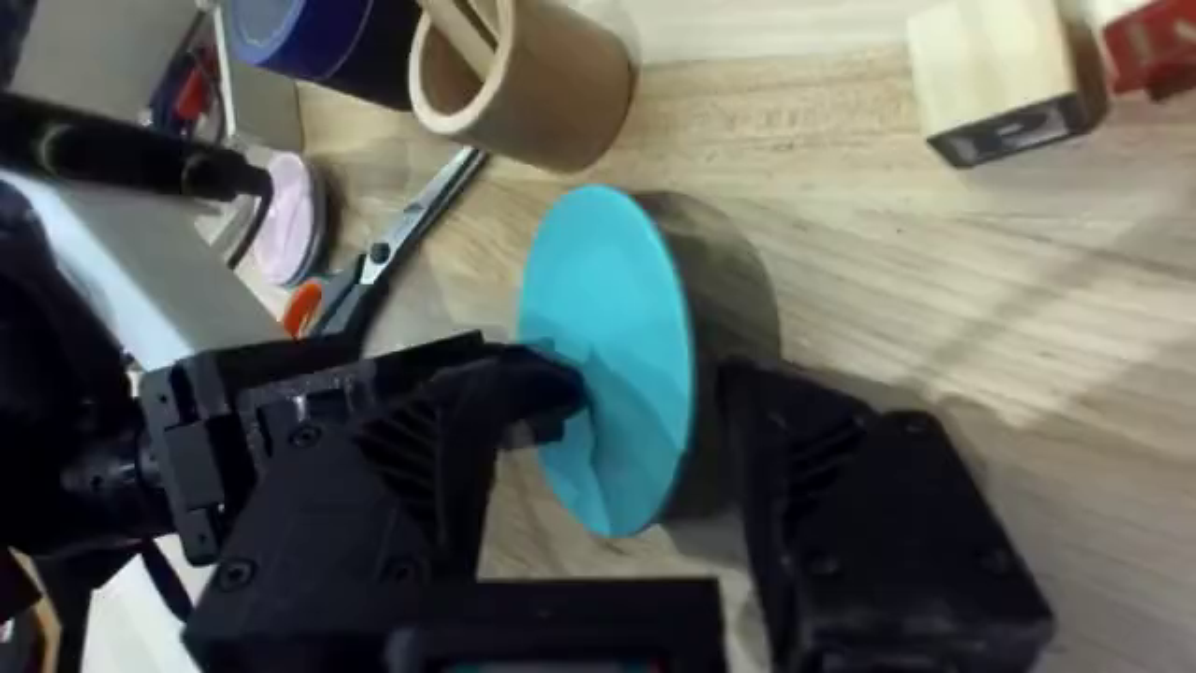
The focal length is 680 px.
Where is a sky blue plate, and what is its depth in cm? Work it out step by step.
Location: (604, 309)
Endpoints: (579, 190), (641, 530)
Span in pixels = sqrt((641 - 579)^2 + (530 - 190)^2) = 346 px
True span: about 11.0 cm
Depth = focal length * true span / span in pixels = 680 * 11.0 / 346 = 21.6 cm
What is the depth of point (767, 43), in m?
0.22
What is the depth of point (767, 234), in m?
0.21
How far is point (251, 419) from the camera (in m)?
0.21
